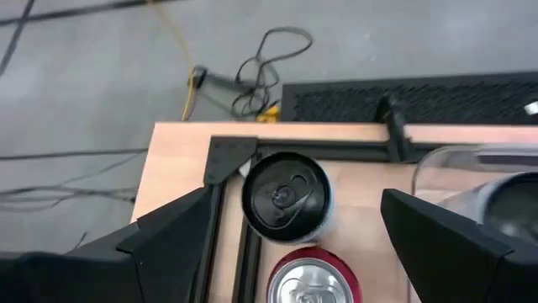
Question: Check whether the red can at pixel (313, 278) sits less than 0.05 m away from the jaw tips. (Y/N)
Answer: N

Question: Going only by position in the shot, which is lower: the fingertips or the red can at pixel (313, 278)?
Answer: the red can at pixel (313, 278)

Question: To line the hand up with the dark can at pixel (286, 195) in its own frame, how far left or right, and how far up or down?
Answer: left by 0.2 cm, down by 2.4 cm

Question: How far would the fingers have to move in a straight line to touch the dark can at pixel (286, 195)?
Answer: 5.4 cm

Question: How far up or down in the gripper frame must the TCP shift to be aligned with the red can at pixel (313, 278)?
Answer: down by 8.0 cm

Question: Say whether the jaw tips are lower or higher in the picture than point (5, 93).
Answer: lower

